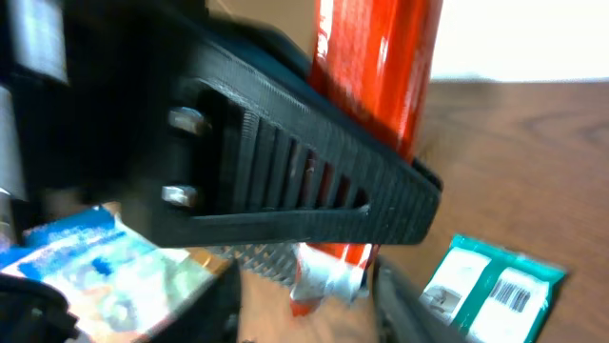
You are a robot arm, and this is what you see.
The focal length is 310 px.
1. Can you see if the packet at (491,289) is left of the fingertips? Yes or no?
No
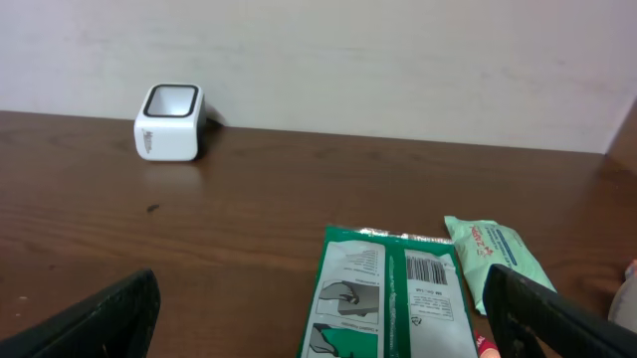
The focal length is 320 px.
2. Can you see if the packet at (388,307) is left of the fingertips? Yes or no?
No
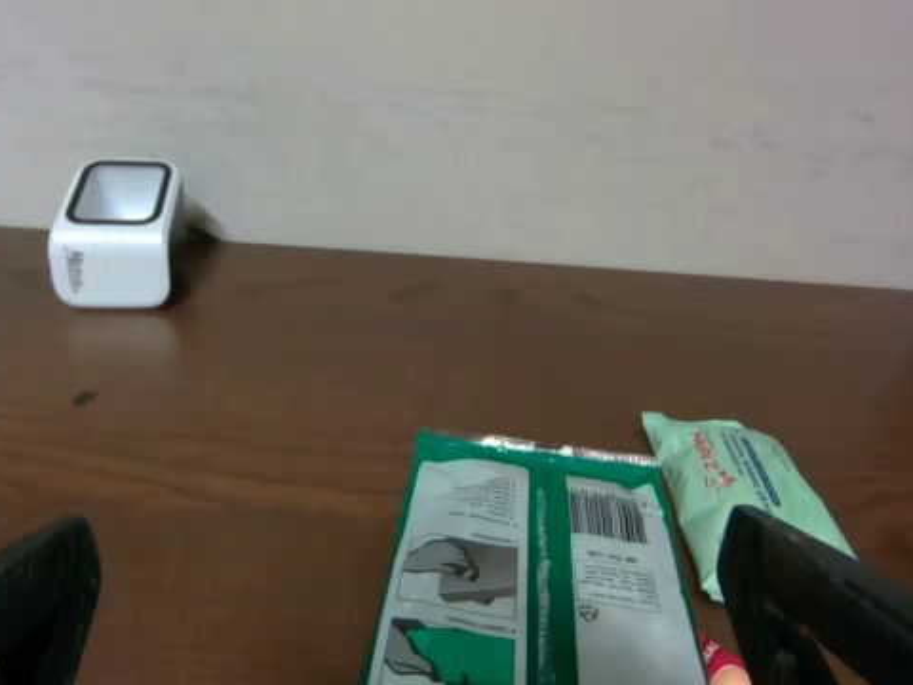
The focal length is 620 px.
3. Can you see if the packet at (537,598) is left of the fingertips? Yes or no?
No
